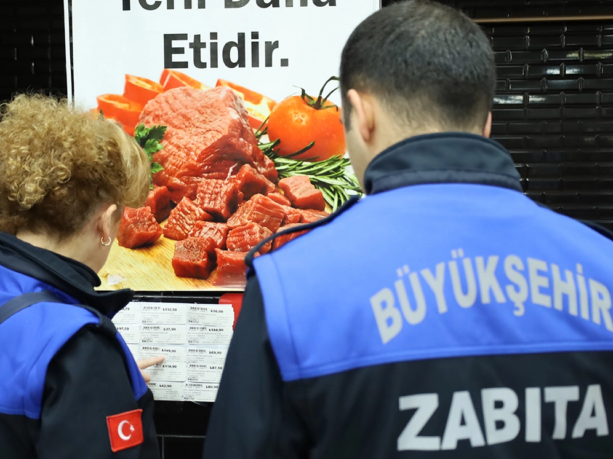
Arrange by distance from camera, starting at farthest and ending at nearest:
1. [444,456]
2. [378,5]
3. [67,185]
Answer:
[378,5], [67,185], [444,456]

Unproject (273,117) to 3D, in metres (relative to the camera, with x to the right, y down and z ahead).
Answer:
(-0.11, -0.39, 2.11)

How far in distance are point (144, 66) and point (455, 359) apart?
171cm

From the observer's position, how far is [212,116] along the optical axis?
6.94ft

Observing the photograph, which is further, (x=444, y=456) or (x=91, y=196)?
(x=91, y=196)

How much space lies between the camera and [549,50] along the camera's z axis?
12.1 feet

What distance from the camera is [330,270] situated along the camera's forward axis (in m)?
0.77

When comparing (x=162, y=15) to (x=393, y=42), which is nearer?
(x=393, y=42)

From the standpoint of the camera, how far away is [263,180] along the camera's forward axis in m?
2.12

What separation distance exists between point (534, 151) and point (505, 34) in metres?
0.73

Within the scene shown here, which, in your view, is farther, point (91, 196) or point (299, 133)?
point (299, 133)

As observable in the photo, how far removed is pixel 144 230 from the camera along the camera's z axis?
213 cm

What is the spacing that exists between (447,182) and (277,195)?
1317 mm

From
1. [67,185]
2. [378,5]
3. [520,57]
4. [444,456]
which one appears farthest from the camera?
[520,57]

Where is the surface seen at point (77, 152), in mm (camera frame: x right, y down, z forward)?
(-510, -173, 1351)

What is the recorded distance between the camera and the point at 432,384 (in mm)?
754

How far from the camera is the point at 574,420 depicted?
0.79 meters

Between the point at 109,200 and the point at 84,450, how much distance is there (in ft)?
1.87

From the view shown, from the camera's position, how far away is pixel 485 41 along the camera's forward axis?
924 millimetres

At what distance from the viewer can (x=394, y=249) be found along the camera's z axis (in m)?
0.78

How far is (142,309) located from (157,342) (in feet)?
0.42

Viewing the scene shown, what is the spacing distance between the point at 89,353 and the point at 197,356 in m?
0.99

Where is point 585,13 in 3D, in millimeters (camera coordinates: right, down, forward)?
(1644, -1276, 3635)
